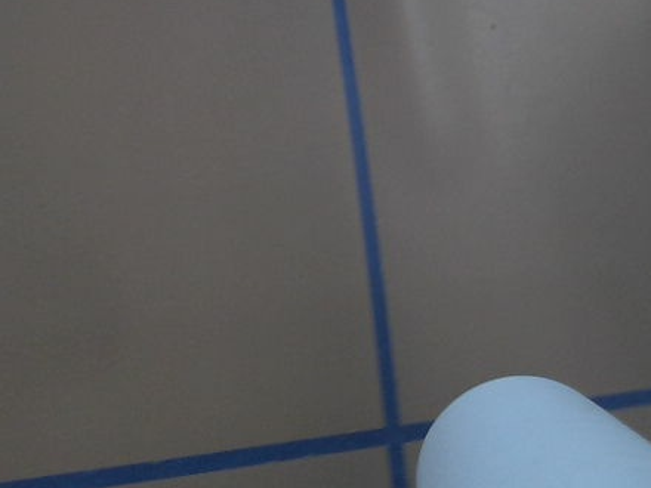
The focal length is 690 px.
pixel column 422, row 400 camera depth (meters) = 0.417
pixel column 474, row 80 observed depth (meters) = 0.498
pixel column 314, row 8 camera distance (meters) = 0.495
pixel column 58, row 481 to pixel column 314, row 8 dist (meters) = 0.344
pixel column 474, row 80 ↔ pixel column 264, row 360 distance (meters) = 0.254
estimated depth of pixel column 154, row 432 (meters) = 0.389
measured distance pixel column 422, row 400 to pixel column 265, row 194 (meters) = 0.162
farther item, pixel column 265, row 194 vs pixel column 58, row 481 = pixel column 265, row 194
